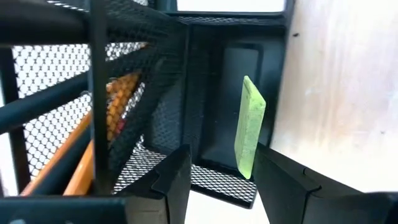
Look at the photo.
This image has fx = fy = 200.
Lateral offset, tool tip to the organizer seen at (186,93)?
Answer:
It's 2.2 centimeters left.
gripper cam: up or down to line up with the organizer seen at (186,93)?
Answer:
It's up.
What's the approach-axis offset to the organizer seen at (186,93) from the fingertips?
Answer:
5.7 centimeters along the approach axis.
